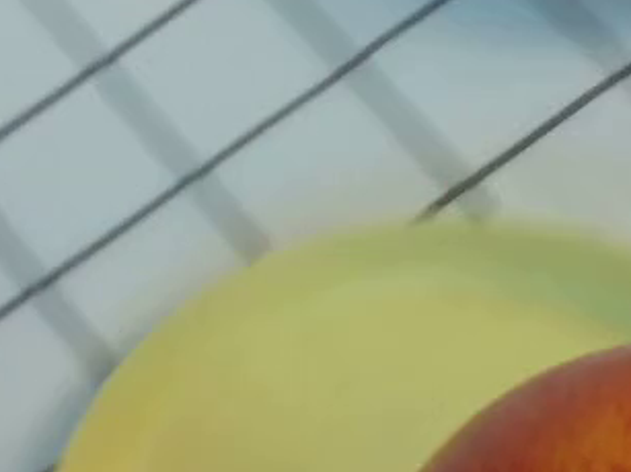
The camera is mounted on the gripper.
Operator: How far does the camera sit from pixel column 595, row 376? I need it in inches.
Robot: around 4.7 in
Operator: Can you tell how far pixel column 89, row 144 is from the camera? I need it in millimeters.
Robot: around 313 mm
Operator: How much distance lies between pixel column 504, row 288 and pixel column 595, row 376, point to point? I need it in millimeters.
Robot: around 154 mm
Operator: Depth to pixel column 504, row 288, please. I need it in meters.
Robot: around 0.274 m
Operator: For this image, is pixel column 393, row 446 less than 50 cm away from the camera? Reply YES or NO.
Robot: YES
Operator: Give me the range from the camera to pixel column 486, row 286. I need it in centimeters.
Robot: around 27.5 cm
